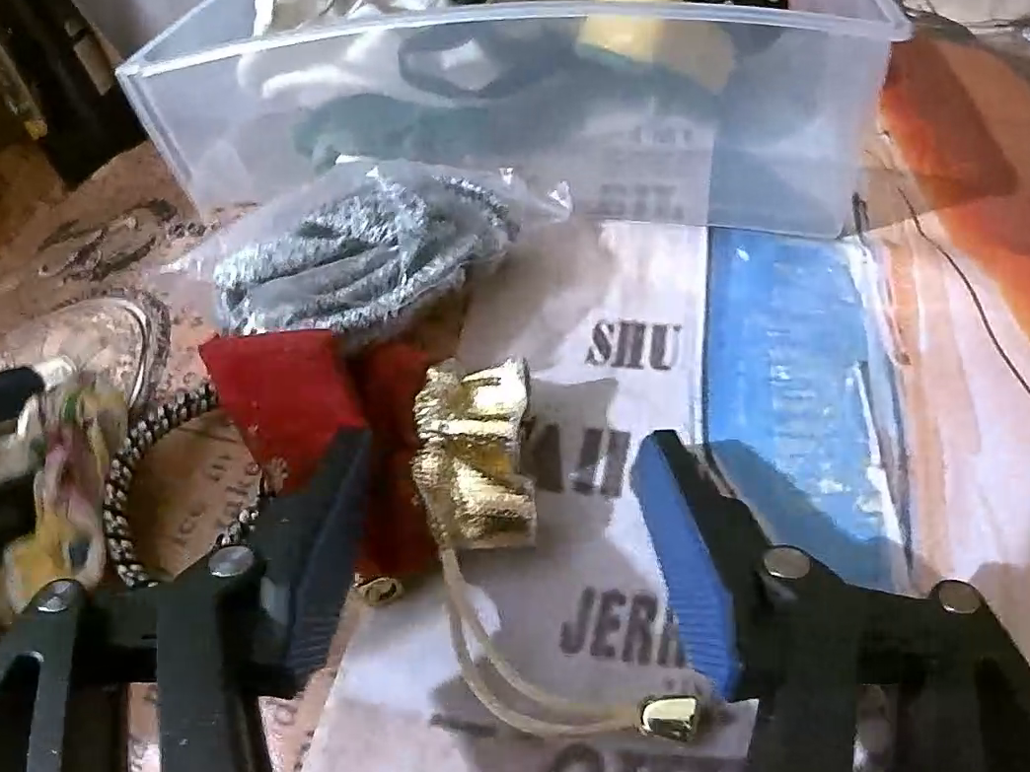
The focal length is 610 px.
Let's figure out how wide the gold bow at [469, 478] is. -> About 21 millimetres.
I'd like the real length of the gold bow at [469, 478], please. -> About 36 millimetres.
Depth reading at the gold bow at [469, 478]? -> About 114 millimetres.
